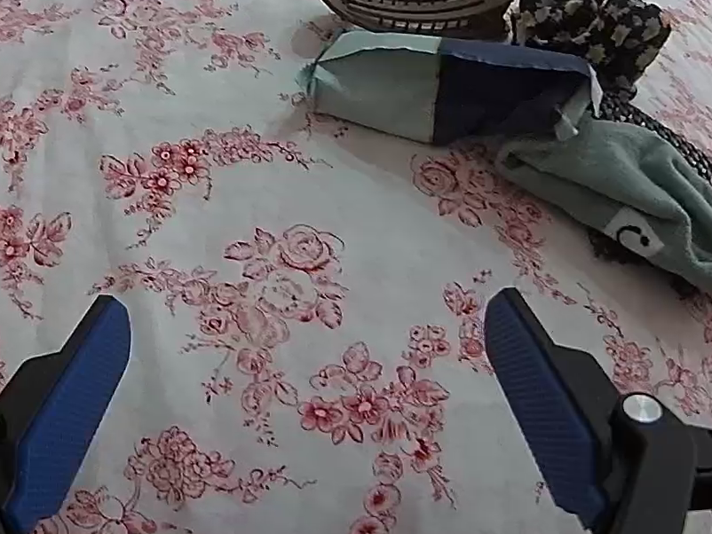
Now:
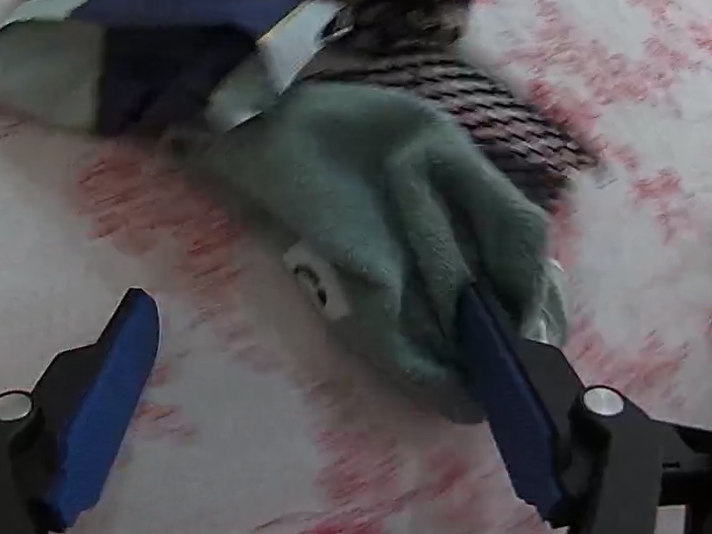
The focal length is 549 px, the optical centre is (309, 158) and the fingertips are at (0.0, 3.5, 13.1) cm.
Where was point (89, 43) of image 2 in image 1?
[430, 74]
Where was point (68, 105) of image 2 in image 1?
[412, 119]
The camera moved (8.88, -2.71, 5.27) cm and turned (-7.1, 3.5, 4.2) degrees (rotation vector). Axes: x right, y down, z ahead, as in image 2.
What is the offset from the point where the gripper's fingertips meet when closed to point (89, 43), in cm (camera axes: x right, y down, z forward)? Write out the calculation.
Match in image 1: (430, 74)
Lens distortion: noticeable, but triangulation still works here
Without the rotation = (430, 74) rotated by (7.1, -3.5, -4.2) degrees = (389, -4)
Parallax in x = 389 - 89 = 300 px
Pixels from centre = 389 - 309 = 80 px
Depth = (focal length × move right - pixels from centre × move ahead) / parallax = (549 × 8.88 - 80 × 5.27) / 300 = (4875.12 - 421.6) / 300 = 4453.52 / 300 = 14.8 cm
Right of the camera ≈ -6.4 cm
Down from the camera ≈ -3.4 cm
From the fingertips = (right, down, depth) - fingertips = (-6.4, -3.4, 14.8) - (0.0, 3.5, 13.1) = (-6.4, -6.9, 1.7) cm
Between the fingers? no
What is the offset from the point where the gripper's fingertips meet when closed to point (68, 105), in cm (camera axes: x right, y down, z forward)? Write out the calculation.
Match in image 1: (412, 119)
Lens distortion: noticeable, but triangulation still works here
Without the rotation = (412, 119) rotated by (7.1, -3.5, -4.2) degrees = (373, 44)
Parallax in x = 373 - 68 = 305 px
Pixels from centre = 373 - 309 = 64 px
Depth = (focal length × move right - pixels from centre × move ahead) / parallax = (549 × 8.88 - 64 × 5.27) / 305 = (4875.12 - 337.28) / 305 = 4537.84 / 305 = 14.9 cm
Right of the camera ≈ -7.0 cm
Down from the camera ≈ -1.6 cm
From the fingertips = (right, down, depth) - fingertips = (-7.0, -1.6, 14.9) - (0.0, 3.5, 13.1) = (-7.0, -5.1, 1.8) cm
Between the fingers? no
